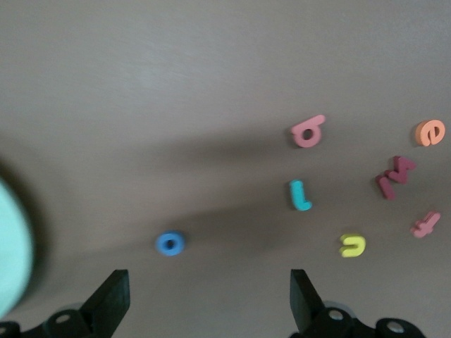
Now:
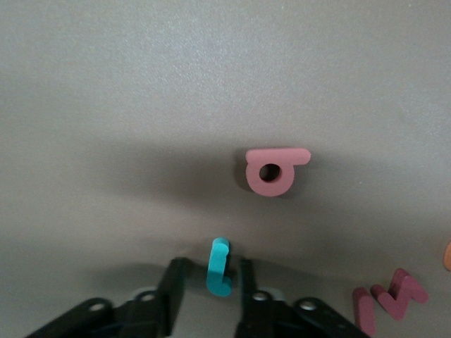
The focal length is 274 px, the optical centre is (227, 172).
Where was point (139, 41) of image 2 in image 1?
[217, 96]
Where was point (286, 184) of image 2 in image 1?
[317, 136]
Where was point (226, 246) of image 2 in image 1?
[301, 182]
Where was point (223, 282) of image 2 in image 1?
[305, 201]
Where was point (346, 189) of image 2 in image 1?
[349, 125]
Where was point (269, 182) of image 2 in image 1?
[308, 139]
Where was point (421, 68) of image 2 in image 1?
[362, 48]
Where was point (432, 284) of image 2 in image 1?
[415, 157]
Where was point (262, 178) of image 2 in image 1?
[304, 138]
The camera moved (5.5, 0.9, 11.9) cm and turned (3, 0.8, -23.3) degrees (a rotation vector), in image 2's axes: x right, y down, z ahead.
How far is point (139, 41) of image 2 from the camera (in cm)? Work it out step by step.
Match in image 1: (217, 96)
Lens distortion: small
Without the rotation = (217, 96) rotated by (-3, -0.8, 23.3) degrees = (241, 112)
Shift in x = 241 - 139 = 102 px
Pixels from centre = 241 - 227 = 14 px
Depth = (focal length · move right - pixels from centre · move ahead) / shift = (274 · 5.5 - 14 · 11.9) / 102 = (1507 - 166.6) / 102 = 1340.4 / 102 = 13.1 cm
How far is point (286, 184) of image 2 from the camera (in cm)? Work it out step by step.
Match in image 1: (317, 136)
Lens distortion: small
Without the rotation = (317, 136) rotated by (-3, -0.8, 23.3) degrees = (317, 188)
Shift in x = 317 - 286 = 31 px
Pixels from centre = 317 - 227 = 90 px
Depth = (focal length · move right - pixels from centre · move ahead) / shift = (274 · 5.5 - 90 · 11.9) / 31 = (1507 - 1071) / 31 = 436 / 31 = 14.1 cm
